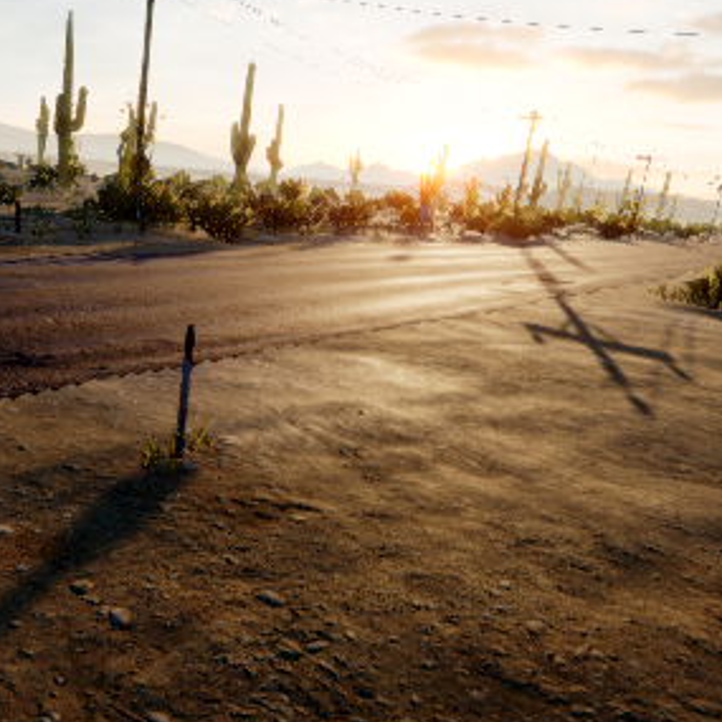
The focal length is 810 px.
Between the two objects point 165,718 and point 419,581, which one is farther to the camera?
point 419,581

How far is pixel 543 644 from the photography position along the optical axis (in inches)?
187

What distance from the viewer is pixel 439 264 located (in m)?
28.2

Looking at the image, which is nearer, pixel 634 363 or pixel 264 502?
pixel 264 502

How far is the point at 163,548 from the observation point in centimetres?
496

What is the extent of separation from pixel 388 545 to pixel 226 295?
10.3 metres

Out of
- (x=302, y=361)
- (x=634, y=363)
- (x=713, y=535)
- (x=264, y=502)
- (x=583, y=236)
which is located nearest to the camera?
(x=264, y=502)

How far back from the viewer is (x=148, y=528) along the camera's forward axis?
203 inches

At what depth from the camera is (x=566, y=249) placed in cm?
4873

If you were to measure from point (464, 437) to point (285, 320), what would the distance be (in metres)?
5.47

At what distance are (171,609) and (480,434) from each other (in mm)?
5074

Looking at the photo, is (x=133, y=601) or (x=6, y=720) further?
(x=133, y=601)

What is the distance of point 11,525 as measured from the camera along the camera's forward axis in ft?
15.7

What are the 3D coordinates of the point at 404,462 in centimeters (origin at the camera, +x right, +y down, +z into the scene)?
(35, 95, 750)

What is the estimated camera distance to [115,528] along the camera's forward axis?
5.07 metres

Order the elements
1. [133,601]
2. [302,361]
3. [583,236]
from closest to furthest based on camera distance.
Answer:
[133,601], [302,361], [583,236]

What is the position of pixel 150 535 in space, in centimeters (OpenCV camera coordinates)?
(-138, 115, 508)

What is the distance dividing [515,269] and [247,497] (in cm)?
2498

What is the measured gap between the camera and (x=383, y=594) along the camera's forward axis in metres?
4.94

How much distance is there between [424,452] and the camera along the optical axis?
784 centimetres

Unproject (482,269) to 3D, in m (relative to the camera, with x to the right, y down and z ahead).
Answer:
(3.73, -2.82, 28.16)

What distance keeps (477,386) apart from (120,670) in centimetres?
800

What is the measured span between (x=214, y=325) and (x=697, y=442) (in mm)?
6461
